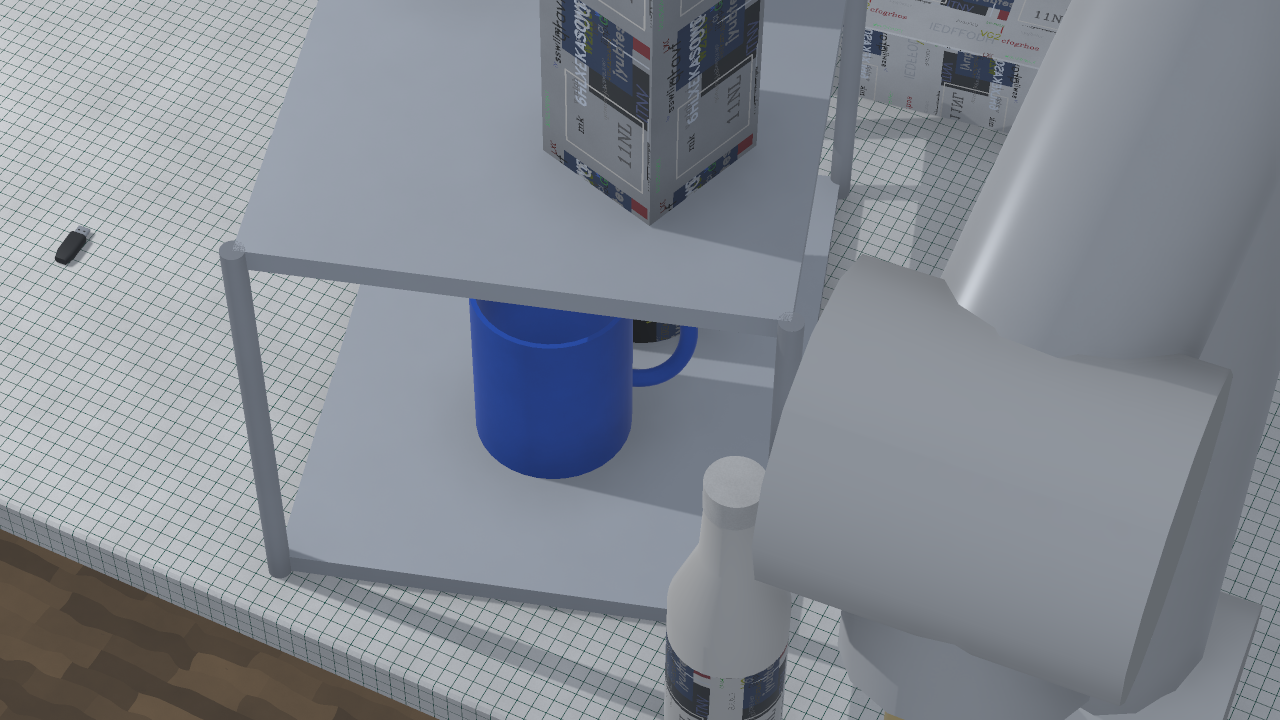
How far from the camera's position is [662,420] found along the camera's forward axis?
1.595 metres

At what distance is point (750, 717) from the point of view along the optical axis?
1391mm

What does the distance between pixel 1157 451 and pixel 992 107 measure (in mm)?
945

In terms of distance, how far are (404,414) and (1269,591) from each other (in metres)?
0.487

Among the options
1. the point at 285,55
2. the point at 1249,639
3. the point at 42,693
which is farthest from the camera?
the point at 42,693

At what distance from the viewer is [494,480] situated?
1.567 meters

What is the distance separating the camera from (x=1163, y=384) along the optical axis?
2.754 ft

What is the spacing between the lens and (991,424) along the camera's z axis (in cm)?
83.4

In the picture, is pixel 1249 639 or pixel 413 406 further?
pixel 413 406

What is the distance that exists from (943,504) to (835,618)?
696 mm

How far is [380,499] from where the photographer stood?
1.557m

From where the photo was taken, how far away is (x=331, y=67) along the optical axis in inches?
56.13

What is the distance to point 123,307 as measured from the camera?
1.663m

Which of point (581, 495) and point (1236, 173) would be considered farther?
point (581, 495)

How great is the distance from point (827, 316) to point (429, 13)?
2.100 ft

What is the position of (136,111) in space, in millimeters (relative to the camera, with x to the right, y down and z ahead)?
(-314, -155, 1767)

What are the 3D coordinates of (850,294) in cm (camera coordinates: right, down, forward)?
(6.4, -2.0, 86.1)
